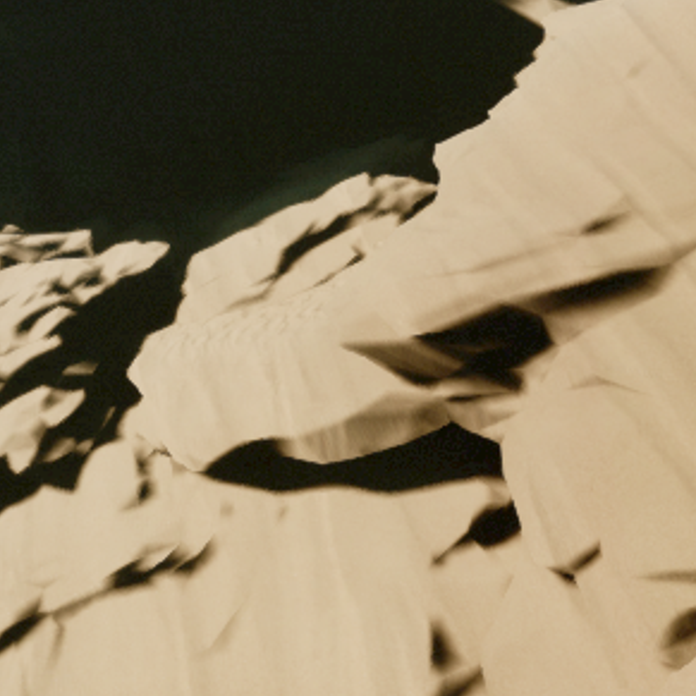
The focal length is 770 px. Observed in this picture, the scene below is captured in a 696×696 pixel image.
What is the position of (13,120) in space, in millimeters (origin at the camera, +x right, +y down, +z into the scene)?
(-8113, -5461, 16974)

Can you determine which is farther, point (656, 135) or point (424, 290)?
point (656, 135)

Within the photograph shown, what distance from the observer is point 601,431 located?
904 cm

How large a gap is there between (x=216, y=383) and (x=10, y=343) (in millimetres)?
4150

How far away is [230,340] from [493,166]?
4831 mm

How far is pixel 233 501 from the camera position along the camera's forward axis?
11.1 metres

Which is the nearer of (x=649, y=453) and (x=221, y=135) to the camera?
(x=649, y=453)

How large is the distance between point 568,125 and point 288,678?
7.87 metres

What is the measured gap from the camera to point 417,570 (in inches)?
394

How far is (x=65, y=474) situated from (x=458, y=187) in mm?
7268

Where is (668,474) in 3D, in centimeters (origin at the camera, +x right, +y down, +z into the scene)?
(315, 116, 861)

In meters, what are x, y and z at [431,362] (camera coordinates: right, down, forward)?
(0.97, 0.09, 9.88)

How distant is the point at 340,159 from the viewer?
51.3 feet

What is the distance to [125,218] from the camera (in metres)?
16.3

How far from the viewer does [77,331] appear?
13491 millimetres

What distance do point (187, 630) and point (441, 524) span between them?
134 inches

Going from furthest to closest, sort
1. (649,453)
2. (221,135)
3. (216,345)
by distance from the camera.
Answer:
(221,135) → (216,345) → (649,453)

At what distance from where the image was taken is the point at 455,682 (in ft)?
30.4

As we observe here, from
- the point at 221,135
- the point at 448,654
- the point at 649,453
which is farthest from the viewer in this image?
the point at 221,135

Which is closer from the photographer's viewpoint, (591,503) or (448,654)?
(591,503)

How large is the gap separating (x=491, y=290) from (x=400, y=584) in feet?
12.0

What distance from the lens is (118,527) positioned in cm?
1079

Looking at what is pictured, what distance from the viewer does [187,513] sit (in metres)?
11.0
